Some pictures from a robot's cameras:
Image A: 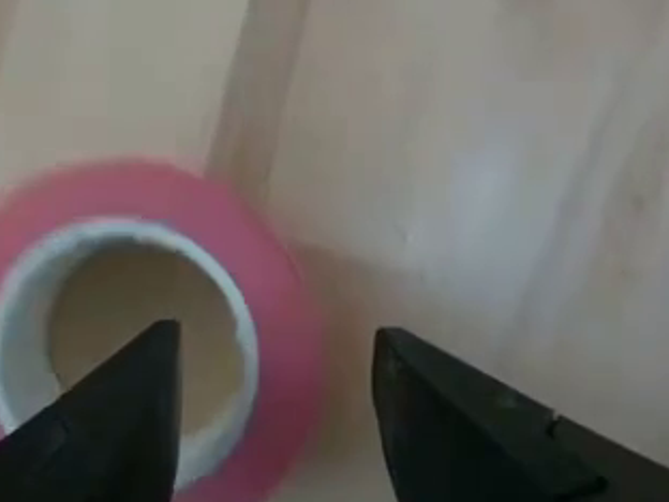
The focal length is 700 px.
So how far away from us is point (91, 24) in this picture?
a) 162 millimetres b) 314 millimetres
a) 162 millimetres
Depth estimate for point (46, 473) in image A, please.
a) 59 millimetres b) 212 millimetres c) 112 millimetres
a) 59 millimetres
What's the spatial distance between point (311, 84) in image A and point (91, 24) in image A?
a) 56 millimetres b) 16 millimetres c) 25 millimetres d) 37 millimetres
a) 56 millimetres
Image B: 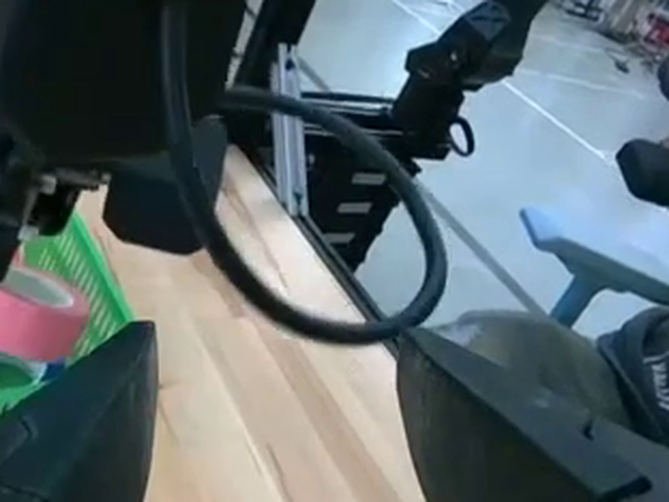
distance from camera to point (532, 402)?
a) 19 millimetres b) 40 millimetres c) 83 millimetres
c) 83 millimetres
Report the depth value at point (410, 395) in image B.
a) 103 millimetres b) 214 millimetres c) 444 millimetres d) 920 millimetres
a) 103 millimetres
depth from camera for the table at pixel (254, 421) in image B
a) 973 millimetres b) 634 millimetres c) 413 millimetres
c) 413 millimetres
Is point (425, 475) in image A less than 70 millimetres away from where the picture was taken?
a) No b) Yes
a) No
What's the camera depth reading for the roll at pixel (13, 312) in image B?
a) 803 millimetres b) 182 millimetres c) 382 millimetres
b) 182 millimetres
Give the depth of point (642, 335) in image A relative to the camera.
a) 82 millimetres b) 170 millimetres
b) 170 millimetres
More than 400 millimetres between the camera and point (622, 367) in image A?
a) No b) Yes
a) No
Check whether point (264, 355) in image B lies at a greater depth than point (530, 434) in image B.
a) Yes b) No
a) Yes
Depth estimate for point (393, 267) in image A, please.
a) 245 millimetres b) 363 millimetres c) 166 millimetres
c) 166 millimetres
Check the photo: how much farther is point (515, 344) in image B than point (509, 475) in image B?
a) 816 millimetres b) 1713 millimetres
a) 816 millimetres
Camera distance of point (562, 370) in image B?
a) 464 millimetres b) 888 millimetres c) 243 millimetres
b) 888 millimetres
